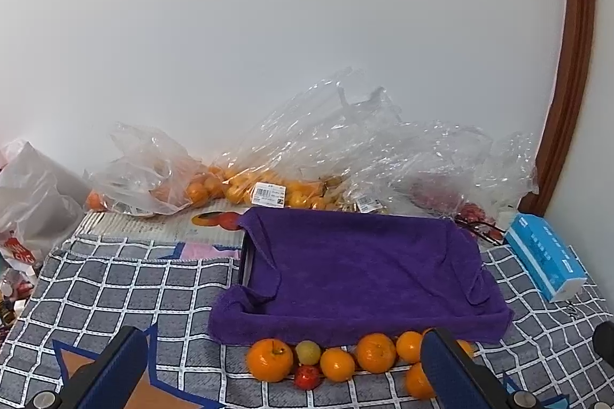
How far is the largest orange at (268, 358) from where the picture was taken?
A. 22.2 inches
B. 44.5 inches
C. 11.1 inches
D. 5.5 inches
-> C
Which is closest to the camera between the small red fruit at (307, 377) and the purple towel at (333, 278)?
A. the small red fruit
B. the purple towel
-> A
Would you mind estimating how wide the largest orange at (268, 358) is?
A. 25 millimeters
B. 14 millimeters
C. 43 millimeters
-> C
